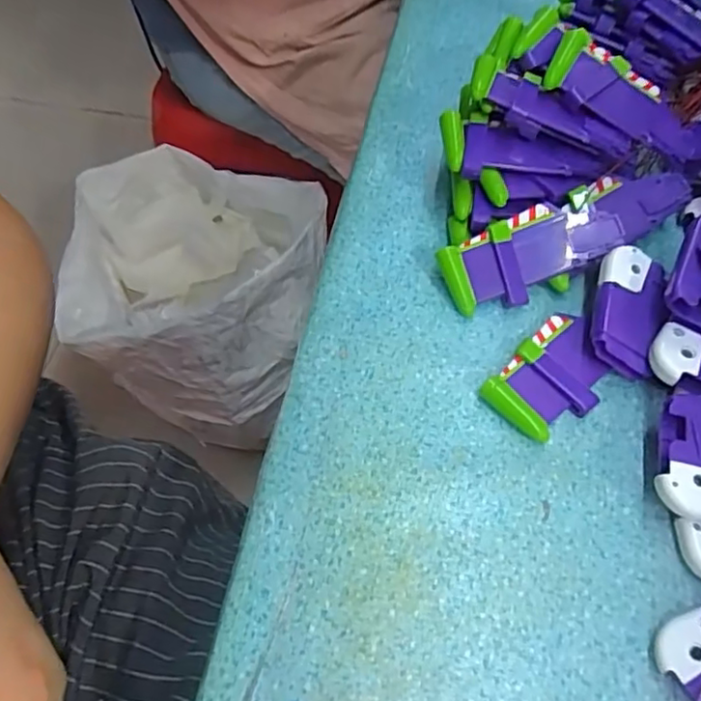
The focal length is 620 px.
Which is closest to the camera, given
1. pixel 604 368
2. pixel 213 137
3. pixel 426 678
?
pixel 426 678

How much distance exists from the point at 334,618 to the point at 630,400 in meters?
0.17

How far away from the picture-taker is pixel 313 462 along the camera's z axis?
287 millimetres

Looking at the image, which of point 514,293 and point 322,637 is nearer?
point 322,637

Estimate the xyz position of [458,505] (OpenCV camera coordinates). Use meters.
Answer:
(0.048, 0.069, 0.276)

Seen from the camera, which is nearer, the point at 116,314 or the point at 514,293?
the point at 514,293

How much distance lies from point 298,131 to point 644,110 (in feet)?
1.49

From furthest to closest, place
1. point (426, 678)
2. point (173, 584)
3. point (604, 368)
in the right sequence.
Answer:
1. point (173, 584)
2. point (604, 368)
3. point (426, 678)

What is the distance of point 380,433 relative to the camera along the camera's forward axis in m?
0.29

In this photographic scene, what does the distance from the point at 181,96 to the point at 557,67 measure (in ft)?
2.05

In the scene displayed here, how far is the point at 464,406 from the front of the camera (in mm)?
299

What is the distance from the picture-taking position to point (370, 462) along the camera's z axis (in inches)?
11.23

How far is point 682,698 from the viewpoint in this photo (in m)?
0.24

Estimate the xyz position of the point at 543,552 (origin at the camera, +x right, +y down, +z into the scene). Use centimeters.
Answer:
(8.2, 8.6, 26.4)

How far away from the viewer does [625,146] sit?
32.6 cm

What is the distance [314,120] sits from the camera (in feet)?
2.28

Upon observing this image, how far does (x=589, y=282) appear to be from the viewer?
0.32m

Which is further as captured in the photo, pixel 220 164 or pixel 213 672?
pixel 220 164

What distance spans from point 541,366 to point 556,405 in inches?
0.78

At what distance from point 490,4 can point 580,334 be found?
28.6 cm

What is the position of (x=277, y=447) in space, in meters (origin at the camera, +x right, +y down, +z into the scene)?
(-0.034, 0.046, 0.293)

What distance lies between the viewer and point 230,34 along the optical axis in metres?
0.67

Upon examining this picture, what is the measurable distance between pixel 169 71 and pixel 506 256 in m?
0.65
